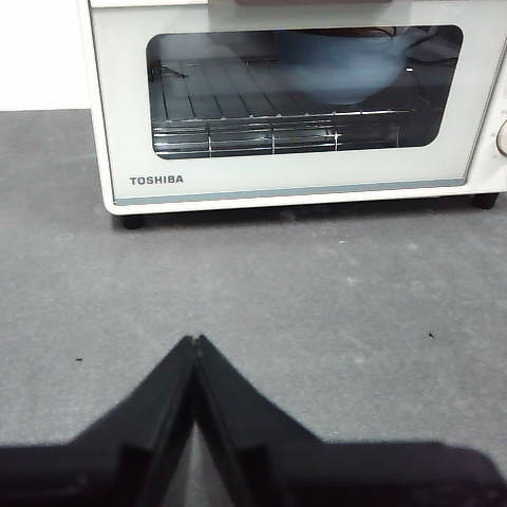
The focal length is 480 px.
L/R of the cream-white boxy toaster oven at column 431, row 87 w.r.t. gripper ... Right.
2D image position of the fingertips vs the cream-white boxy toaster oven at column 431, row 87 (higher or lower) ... Lower.
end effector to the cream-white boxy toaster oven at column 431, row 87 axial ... 257 millimetres.
